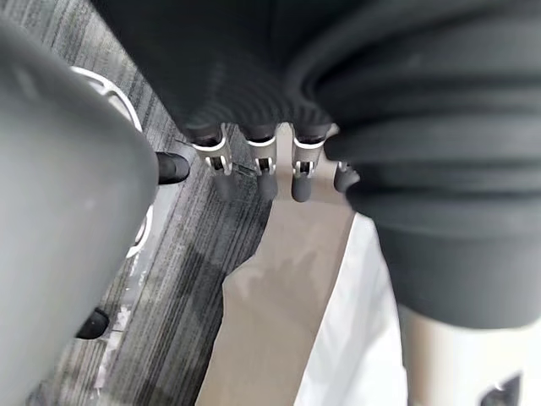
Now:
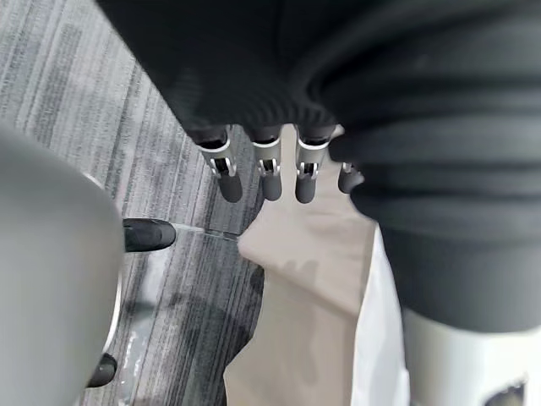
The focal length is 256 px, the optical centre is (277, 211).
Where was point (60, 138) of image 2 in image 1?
[89, 40]
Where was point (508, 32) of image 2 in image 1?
on the gripper
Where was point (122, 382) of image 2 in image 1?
[127, 289]
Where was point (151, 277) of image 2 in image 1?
[164, 194]
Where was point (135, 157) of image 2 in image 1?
hidden
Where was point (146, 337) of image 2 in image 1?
[154, 251]
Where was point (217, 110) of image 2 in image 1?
on the gripper
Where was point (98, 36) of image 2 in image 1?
out of view
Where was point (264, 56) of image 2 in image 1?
on the gripper
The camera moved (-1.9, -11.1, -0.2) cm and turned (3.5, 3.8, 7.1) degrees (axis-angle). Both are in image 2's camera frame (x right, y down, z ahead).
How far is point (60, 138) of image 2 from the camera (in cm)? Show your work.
Same point in image 1: (89, 40)
Lens distortion: small
Corrected for the turn = (89, 40) rotated by (-3.5, -3.8, -7.1) degrees = (49, 79)
Disparity in y = 79 − 138 = -59 px
Pixels from centre = 79 − 211 = -132 px
Depth = (focal length × move down − pixels from centre × move ahead) / disparity = (256 × (-11.1) − (-132) × (-0.2)) / (-59) = (-2841.6 − 26.4) / (-59) = -2868 / (-59) = 48.6 cm
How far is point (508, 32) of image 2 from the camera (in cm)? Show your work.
Same point in image 1: it moves with the camera, so can't triangulate
Depth ≈ 4.0 cm
